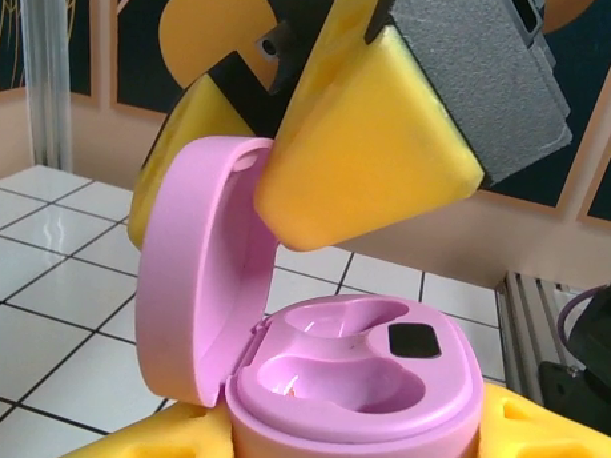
Please report the distance between the lens and the charging case near <356, 417>. No need to be exact.
The camera is 7 centimetres from the charging case near <356, 417>.

Which is farther away in this picture, the spot at <112, 334> or the spot at <415, 404>?
The spot at <112, 334> sits farther back.

What's the 3D distance the spot at <511, 195> to the charging case near <356, 417>? No need to be exact.
It's about 71 centimetres.

Taking depth into account, what's the distance between the spot at <425, 23> and the lid near <199, 272>? No need to be exact.
roughly 6 centimetres

